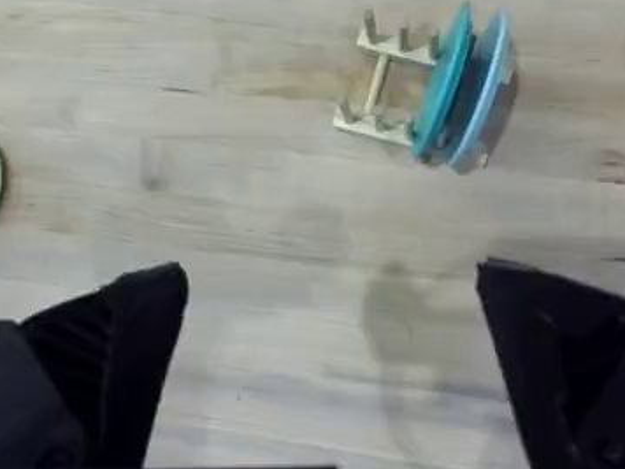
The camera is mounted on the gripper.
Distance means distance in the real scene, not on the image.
[request] How far from the spot at pixel <546, 157> is the spot at pixel <488, 443>? Tell me briefly.
[reply] Looks like 230 millimetres.
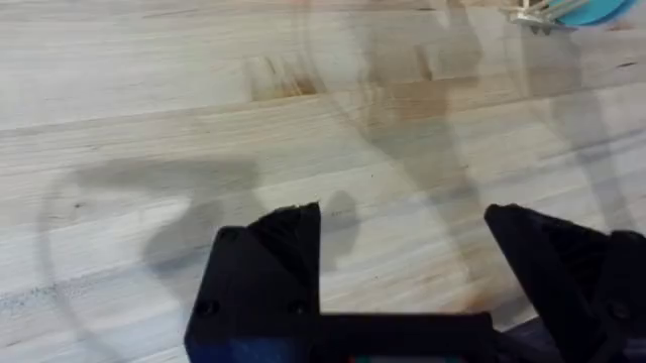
[request] How far from the spot at pixel <377, 109> is the spot at pixel <494, 105>? Tell me briefly.
[reply] Looks like 188 millimetres.
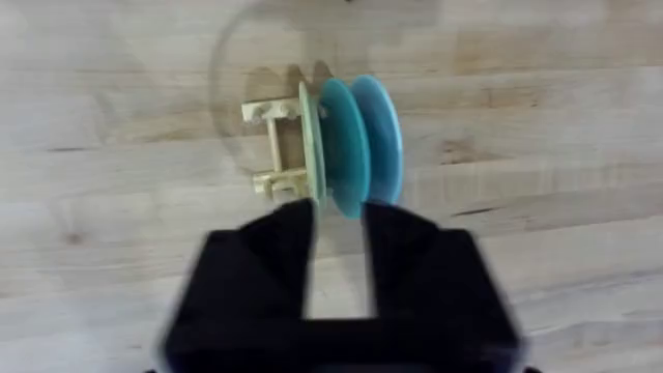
[request] How far from the spot at pixel <542, 237> is the spot at pixel <432, 69>? Tell me briefly.
[reply] Looks like 246 millimetres.
